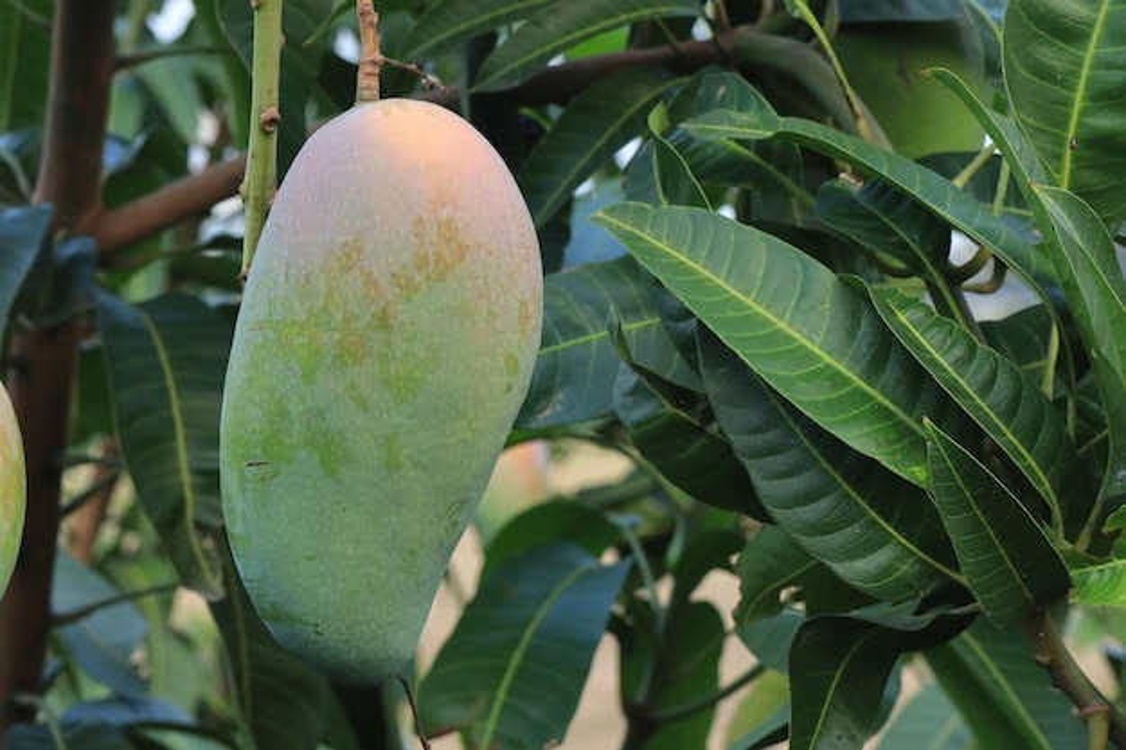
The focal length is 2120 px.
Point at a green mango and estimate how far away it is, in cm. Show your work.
Pixel: (376, 380)
Endpoints: (322, 666), (425, 105)
Size in pixels = sqrt((425 - 322)^2 + (666 - 105)^2) = 570 px
Real size ≈ 12.9 cm
Distance = focal length * real size / size in pixels = 2120 * 12.9 / 570 = 48.0 cm
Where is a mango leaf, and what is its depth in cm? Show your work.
Pixel: (790, 326)
Endpoints: (621, 204), (923, 441)
Size in pixels = sqrt((923 - 621)^2 + (441 - 204)^2) = 384 px
Real size ≈ 10.3 cm
Distance = focal length * real size / size in pixels = 2120 * 10.3 / 384 = 56.9 cm
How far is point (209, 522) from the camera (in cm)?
73.3
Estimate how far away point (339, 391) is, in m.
0.474
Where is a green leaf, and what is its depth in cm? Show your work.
Pixel: (891, 173)
Endpoints: (704, 116), (1042, 263)
Size in pixels = sqrt((1042 - 704)^2 + (263 - 116)^2) = 369 px
Real size ≈ 10.3 cm
Distance = focal length * real size / size in pixels = 2120 * 10.3 / 369 = 59.2 cm
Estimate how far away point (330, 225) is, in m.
0.481
